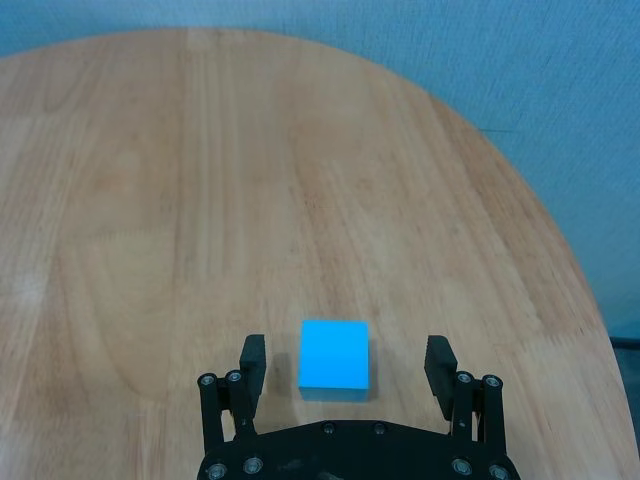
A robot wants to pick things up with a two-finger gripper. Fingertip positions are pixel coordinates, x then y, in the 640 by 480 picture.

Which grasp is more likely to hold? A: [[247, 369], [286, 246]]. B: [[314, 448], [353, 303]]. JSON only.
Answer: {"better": "B", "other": "misses"}

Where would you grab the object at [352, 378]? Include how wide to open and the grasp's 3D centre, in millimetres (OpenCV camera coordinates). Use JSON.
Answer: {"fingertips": [[280, 366], [388, 368]], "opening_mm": 52, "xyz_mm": [7, 61, 192]}

